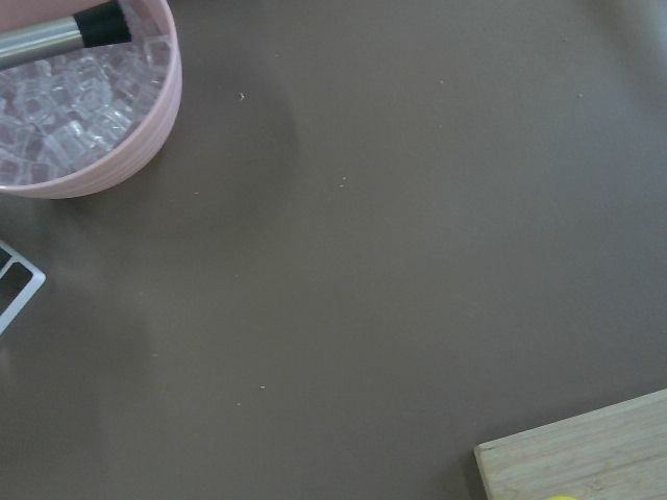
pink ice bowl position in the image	<137, 168>
